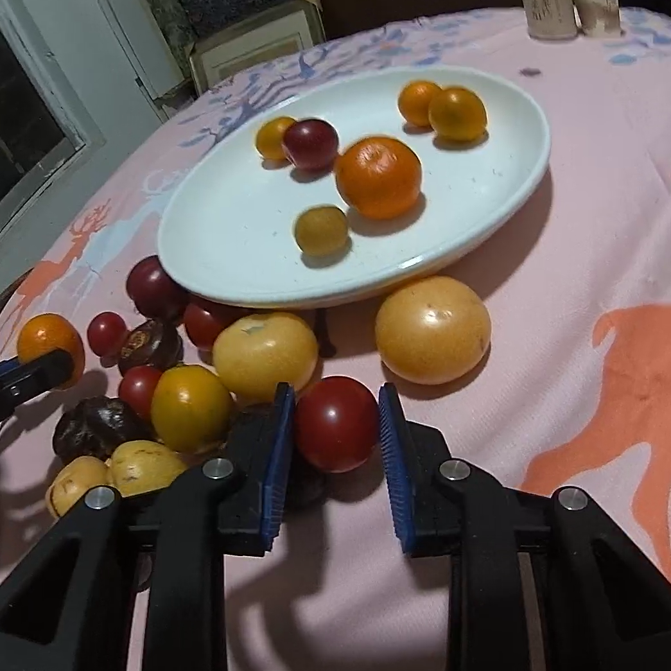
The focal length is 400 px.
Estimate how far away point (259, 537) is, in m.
0.062
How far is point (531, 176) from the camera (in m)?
0.153
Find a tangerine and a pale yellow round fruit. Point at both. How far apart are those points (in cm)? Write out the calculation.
Tangerine: pixel (379, 177), depth ≈ 18.6 cm
Pale yellow round fruit: pixel (266, 356), depth ≈ 14.7 cm
Difference in the image plane ≈ 9.3 cm
Depth difference = 18.6 - 14.7 = 3.9 cm
Straight-line distance = √(difference in the image plane² + depth difference²) = √(9.3² + 3.9²) = 10.1 cm
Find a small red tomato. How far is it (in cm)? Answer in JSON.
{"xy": [336, 423], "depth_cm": 11.3}
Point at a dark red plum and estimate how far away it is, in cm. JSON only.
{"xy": [311, 145], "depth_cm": 25.0}
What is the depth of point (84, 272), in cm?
33.5
